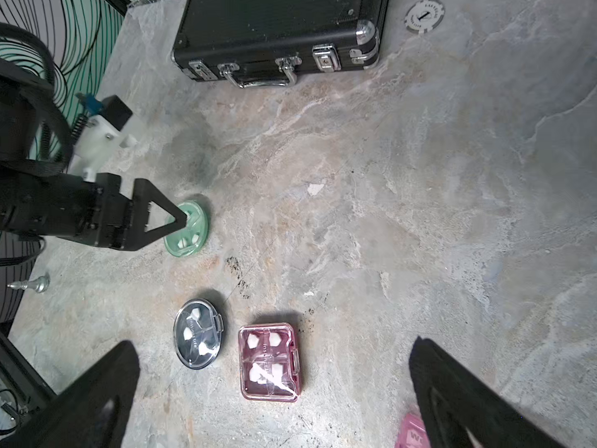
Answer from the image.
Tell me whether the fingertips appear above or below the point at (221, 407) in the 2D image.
above
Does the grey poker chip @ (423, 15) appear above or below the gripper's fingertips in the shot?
above
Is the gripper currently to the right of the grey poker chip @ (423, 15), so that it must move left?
no
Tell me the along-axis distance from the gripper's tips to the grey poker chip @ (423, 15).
approx. 322 millimetres
